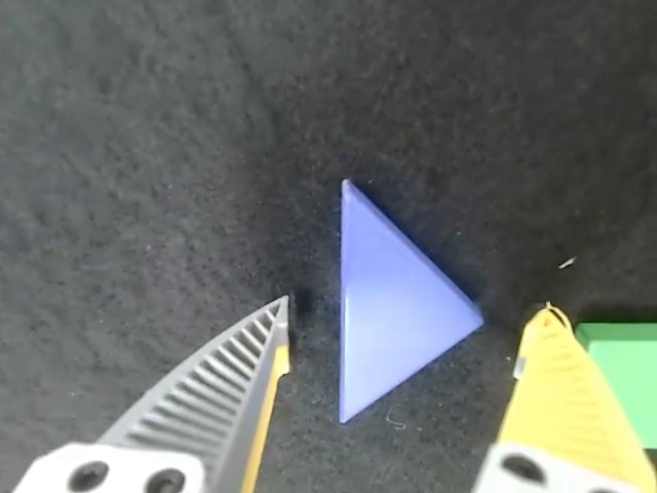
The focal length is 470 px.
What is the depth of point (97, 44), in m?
0.099
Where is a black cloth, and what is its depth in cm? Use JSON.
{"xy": [153, 124], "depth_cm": 10.5}
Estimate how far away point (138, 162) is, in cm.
10.9
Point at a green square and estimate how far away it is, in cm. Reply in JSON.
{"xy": [627, 359], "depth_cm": 10.9}
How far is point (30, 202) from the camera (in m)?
0.114
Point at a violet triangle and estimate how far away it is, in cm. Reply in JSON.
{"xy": [389, 309], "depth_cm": 11.7}
